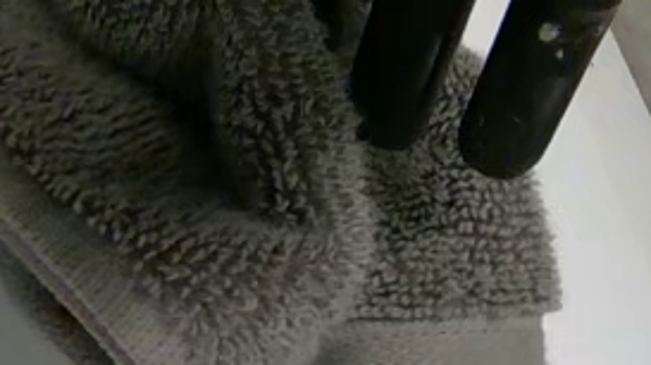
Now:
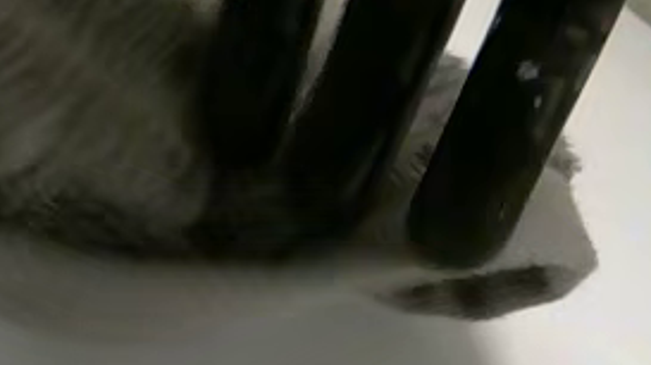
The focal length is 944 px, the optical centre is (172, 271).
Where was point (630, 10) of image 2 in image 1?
[645, 104]
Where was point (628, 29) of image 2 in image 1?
[634, 121]
